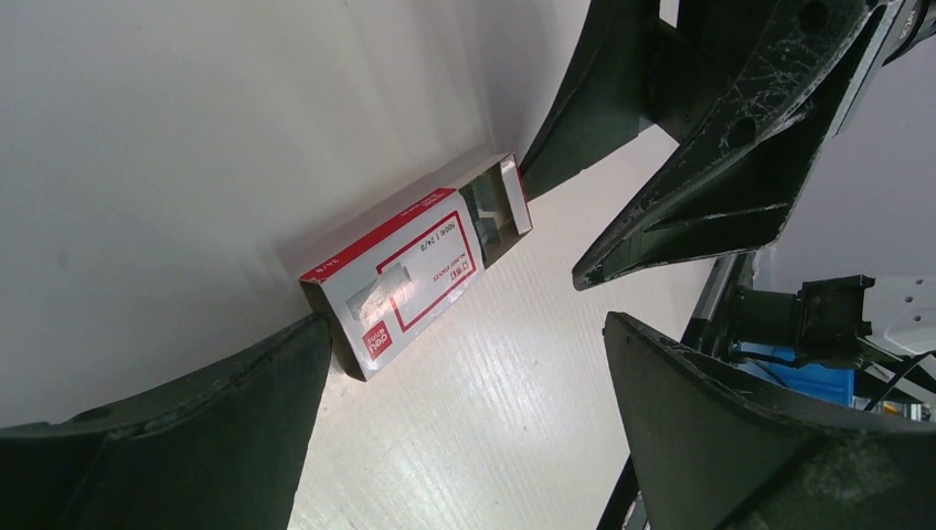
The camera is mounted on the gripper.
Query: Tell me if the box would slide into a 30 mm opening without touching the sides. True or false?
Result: False.
